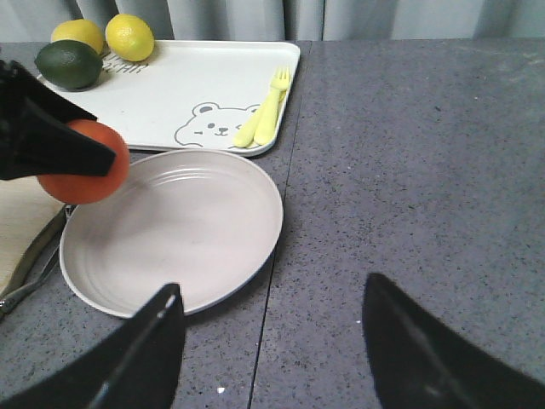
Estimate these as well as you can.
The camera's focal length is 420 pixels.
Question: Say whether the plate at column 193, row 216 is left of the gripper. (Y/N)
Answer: Y

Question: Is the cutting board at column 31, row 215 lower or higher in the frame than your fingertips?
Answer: higher

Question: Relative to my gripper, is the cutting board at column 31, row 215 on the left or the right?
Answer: left

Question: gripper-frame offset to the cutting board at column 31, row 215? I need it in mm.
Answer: left: 236 millimeters, then down: 92 millimeters, then forward: 285 millimeters

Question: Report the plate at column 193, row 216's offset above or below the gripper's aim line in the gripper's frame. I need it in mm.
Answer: down: 91 millimeters

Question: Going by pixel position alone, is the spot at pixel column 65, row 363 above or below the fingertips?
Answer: below

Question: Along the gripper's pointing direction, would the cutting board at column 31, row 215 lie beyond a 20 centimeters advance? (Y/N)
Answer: Y

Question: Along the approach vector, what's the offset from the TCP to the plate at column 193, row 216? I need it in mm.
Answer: 276 millimeters

